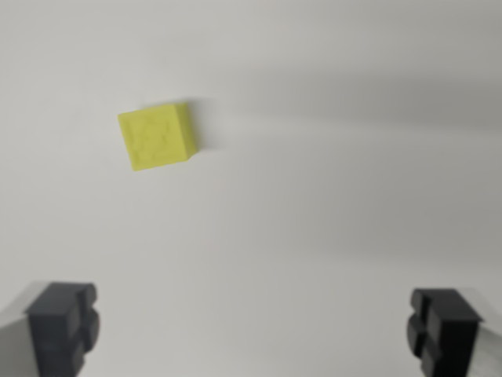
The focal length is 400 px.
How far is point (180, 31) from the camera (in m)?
0.396
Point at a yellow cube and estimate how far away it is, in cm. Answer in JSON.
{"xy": [155, 136], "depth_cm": 37.3}
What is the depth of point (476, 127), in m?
0.415
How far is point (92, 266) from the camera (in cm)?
46.5
